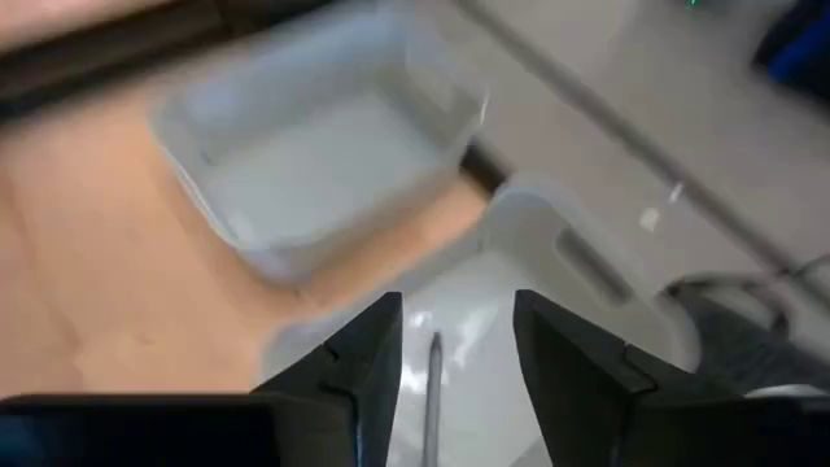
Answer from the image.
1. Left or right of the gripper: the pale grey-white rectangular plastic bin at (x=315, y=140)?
left
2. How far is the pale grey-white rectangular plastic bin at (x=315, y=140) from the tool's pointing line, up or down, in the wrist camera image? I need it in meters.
up: 0.006 metres
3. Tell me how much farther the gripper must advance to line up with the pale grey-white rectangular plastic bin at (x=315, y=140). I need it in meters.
about 0.264 metres
